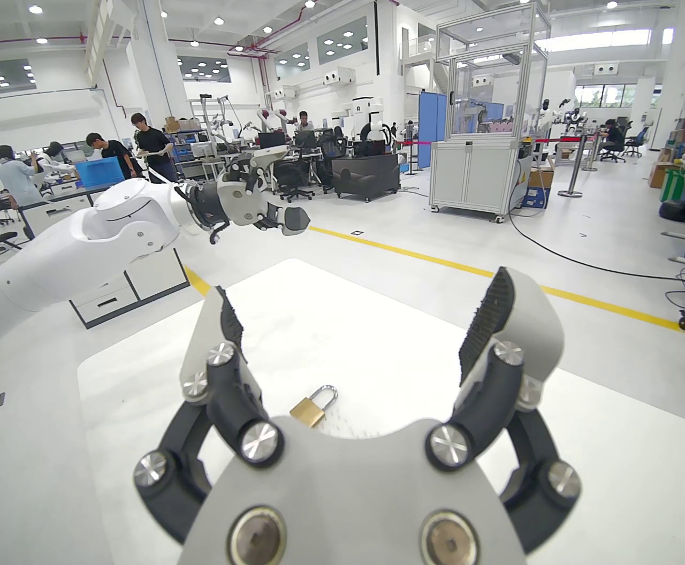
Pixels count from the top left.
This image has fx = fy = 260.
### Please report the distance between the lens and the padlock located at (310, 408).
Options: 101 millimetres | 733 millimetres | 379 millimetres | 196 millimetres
379 millimetres

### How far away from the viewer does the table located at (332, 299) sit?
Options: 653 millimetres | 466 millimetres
653 millimetres

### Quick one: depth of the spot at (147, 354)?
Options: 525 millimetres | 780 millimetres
525 millimetres

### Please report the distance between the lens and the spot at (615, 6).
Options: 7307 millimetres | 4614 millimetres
4614 millimetres

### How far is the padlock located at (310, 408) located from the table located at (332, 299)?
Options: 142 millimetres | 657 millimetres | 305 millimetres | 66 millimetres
305 millimetres

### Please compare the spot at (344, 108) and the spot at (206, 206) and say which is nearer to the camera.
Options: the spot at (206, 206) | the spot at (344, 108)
the spot at (206, 206)

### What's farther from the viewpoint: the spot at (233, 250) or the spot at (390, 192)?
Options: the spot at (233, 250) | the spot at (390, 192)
the spot at (390, 192)

